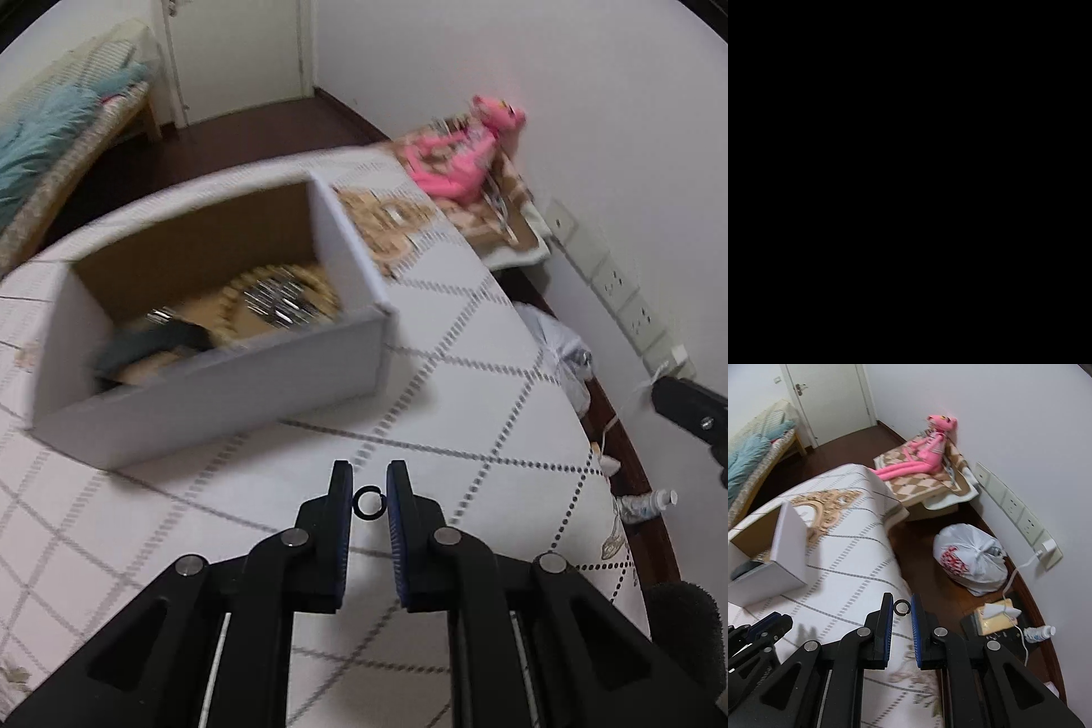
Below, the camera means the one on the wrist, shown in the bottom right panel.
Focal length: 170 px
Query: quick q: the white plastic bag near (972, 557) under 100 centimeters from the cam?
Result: Yes.
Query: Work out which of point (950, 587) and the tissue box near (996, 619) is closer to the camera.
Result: The tissue box near (996, 619).
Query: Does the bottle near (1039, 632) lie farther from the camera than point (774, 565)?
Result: Yes.
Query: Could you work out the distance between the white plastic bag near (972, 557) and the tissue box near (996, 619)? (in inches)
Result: About 8.5 inches.
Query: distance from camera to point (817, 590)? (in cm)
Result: About 20.0 centimeters.
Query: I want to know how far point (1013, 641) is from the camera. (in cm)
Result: About 45.0 centimeters.
